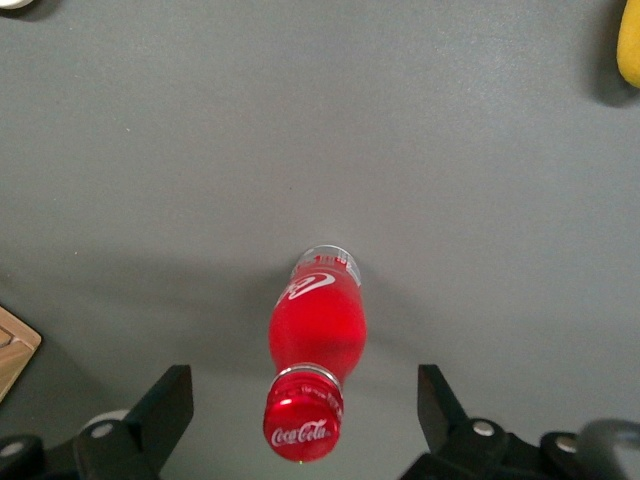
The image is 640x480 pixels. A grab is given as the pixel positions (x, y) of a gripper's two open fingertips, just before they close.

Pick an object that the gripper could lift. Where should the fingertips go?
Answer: [[249, 373], [369, 391]]

